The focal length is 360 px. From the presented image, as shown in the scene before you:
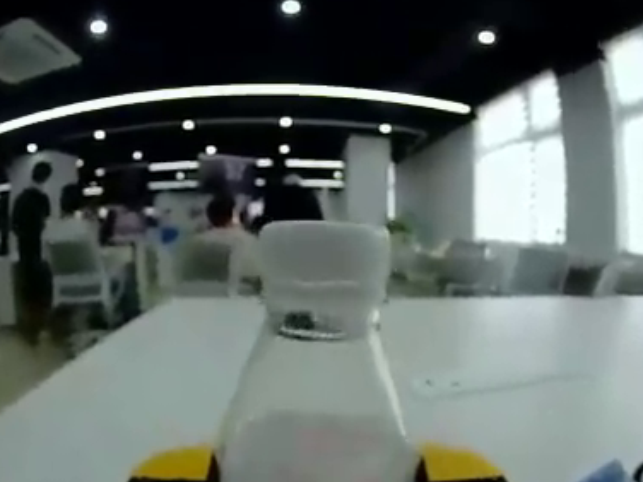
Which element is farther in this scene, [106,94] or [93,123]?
[93,123]

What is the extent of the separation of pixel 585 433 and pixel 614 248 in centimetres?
282.8

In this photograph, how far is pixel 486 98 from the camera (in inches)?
162.41

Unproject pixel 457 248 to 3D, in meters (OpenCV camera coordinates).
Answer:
(1.164, 0.043, 2.973)

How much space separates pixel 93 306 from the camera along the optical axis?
224.2 cm

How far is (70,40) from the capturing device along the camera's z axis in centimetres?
226.5

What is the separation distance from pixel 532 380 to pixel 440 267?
9.231ft

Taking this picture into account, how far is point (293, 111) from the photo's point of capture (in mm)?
5160

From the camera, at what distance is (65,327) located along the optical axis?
2627 mm

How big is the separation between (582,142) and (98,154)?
6420 mm

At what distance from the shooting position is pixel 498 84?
12.475 feet

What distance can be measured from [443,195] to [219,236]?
13.292 ft

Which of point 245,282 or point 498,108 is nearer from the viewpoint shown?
point 245,282

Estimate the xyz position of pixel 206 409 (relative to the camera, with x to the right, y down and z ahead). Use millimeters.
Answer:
(-115, 164, 320)

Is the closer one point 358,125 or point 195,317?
point 195,317

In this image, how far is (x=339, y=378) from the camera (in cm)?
8.2

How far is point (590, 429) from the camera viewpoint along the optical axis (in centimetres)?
24.7
